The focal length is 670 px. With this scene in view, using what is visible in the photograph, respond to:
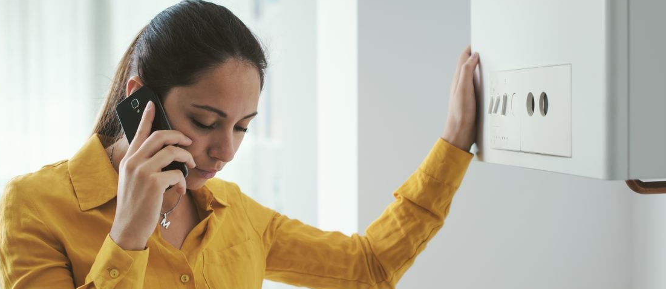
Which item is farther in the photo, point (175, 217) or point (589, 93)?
point (175, 217)

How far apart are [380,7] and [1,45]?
3.17m

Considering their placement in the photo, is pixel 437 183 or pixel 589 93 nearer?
pixel 589 93

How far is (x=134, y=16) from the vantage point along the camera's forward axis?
12.8 ft

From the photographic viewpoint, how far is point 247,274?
1059 millimetres

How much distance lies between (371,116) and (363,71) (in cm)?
9

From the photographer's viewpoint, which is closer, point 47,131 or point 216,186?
point 216,186

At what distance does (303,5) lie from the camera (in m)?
2.22

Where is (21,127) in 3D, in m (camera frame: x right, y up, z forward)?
(-1.74, 0.10, 3.85)

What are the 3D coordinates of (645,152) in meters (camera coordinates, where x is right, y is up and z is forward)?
(0.29, -0.01, 0.60)

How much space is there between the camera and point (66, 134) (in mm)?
3902

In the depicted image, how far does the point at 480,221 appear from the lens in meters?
1.38

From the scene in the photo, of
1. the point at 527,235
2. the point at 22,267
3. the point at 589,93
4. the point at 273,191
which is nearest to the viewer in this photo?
the point at 589,93

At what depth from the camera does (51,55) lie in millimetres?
3867

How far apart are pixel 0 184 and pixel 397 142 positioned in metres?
3.16

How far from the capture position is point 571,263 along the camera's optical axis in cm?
135

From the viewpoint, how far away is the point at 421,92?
1369 mm

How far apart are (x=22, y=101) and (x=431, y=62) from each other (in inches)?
124

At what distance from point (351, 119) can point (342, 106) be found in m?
0.09

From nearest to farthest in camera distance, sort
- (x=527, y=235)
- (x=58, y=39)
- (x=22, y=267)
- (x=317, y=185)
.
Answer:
(x=22, y=267) → (x=527, y=235) → (x=317, y=185) → (x=58, y=39)

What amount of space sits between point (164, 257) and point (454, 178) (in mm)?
444

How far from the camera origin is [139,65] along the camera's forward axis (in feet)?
3.17

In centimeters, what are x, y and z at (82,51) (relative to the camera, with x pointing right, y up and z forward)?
(-143, 53, 389)
